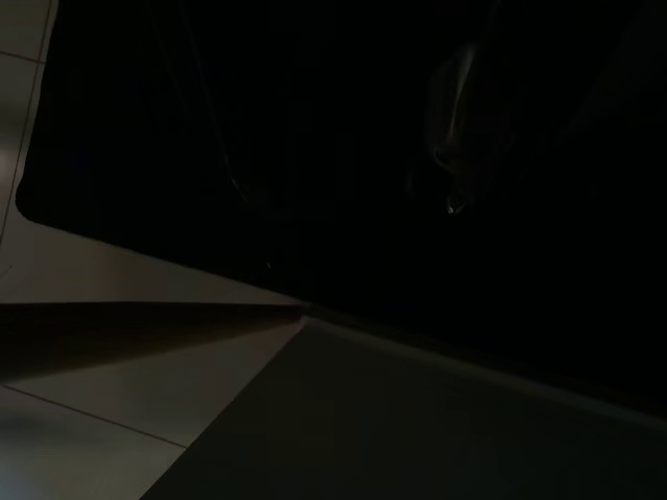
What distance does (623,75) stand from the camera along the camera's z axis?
90 mm

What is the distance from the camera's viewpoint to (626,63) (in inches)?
3.49
